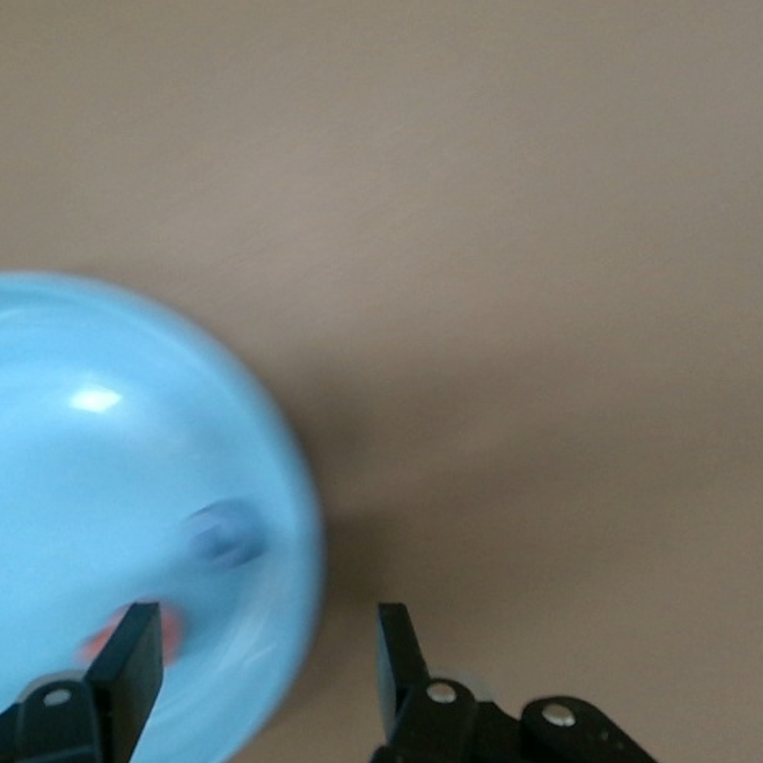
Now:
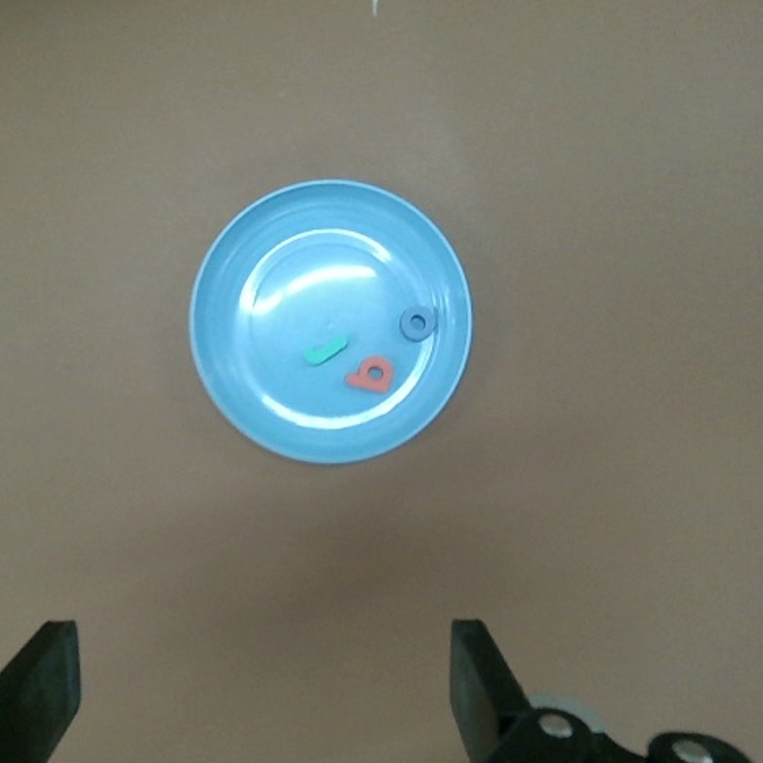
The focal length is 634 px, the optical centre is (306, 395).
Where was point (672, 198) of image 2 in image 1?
[721, 255]
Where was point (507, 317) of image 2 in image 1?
[403, 506]
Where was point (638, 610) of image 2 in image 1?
out of view
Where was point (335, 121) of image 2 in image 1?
[29, 139]
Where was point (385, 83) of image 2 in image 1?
[125, 54]
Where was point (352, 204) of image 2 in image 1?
[63, 316]
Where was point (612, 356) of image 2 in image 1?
[608, 565]
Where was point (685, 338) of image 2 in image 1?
[748, 523]
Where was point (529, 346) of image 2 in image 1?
[447, 558]
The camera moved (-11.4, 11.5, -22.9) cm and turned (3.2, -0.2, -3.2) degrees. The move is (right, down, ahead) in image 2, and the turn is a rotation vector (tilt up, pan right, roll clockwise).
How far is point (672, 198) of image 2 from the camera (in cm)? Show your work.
Match in image 1: (721, 255)
Lens distortion: small
Without the rotation = (721, 255) rotated by (-3.2, 0.2, 3.2) degrees = (726, 315)
Shift in y = 315 - 198 = 117 px
Pixels from centre = 315 - 395 = -80 px
Depth = (focal length × move down - pixels from centre × move ahead) / shift = (634 × 11.5 - (-80) × (-22.9)) / 117 = (7291 - 1832) / 117 = 5459 / 117 = 46.7 cm
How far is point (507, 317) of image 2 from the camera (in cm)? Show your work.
Match in image 1: (403, 506)
Lens distortion: small
Without the rotation = (403, 506) rotated by (-3.2, 0.2, 3.2) degrees = (399, 548)
Shift in y = 548 - 317 = 231 px
Pixels from centre = 548 - 395 = 153 px
Depth = (focal length × move down - pixels from centre × move ahead) / shift = (634 × 11.5 - 153 × (-22.9)) / 231 = (7291 - (-3503.7)) / 231 = 10794.7 / 231 = 46.7 cm
